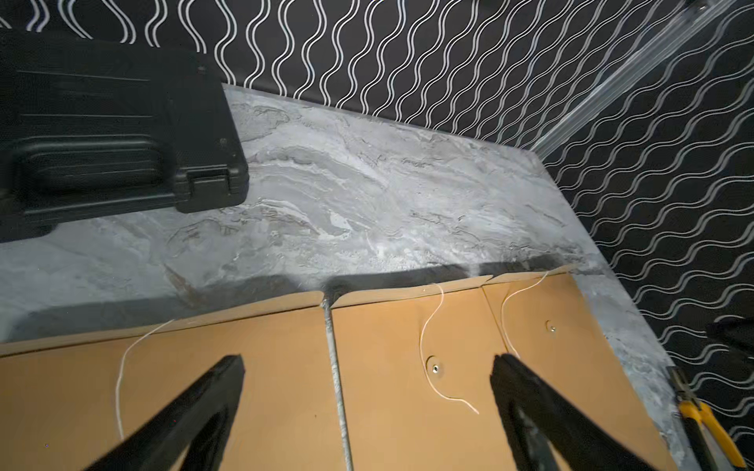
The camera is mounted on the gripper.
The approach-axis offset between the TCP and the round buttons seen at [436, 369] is 14.2 centimeters.
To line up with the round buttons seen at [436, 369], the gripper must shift right.
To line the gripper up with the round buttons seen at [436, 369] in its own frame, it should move 7.7 centimeters to the right and 19.8 centimeters down.
